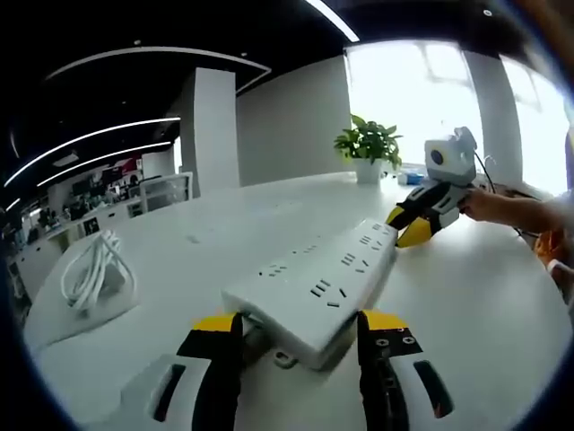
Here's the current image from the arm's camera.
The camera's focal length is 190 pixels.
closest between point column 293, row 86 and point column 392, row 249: Point column 392, row 249.
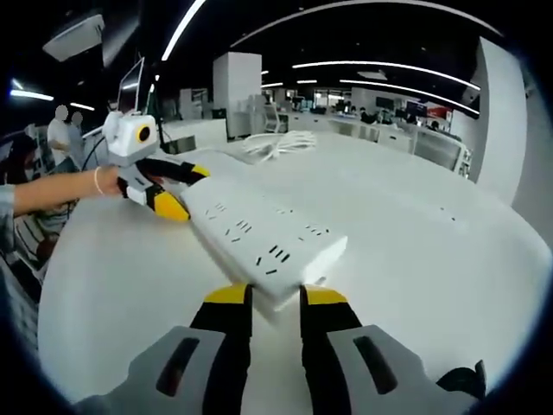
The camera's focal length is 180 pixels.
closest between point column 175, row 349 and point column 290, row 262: Point column 175, row 349.
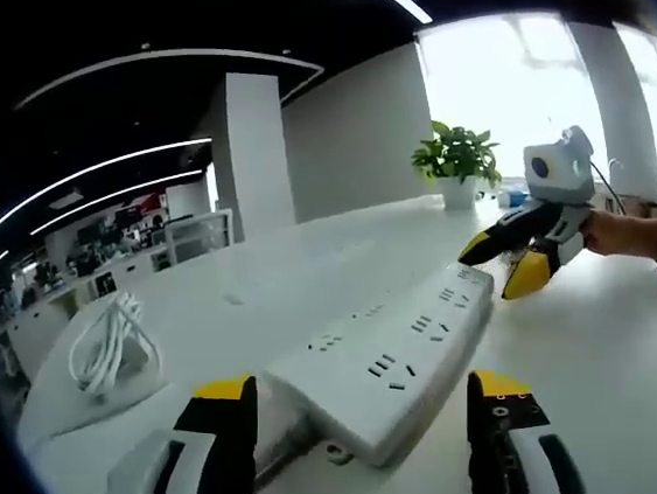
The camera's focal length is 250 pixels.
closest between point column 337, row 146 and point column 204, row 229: Point column 204, row 229.
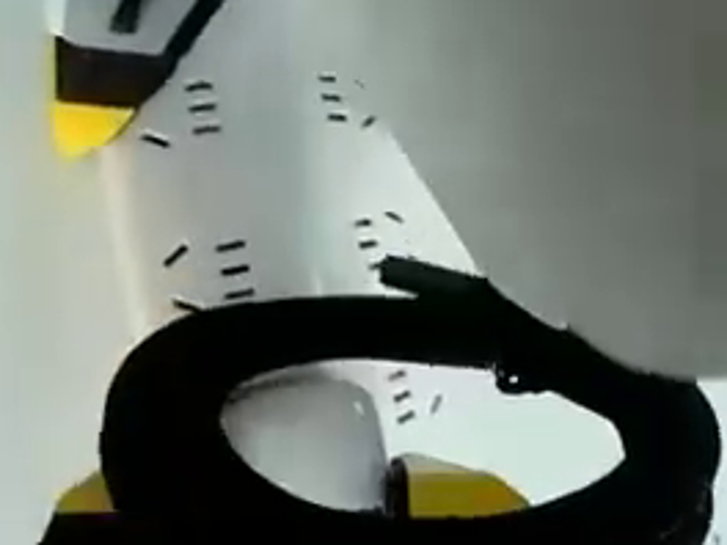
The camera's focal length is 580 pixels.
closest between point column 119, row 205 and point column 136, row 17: Point column 136, row 17.
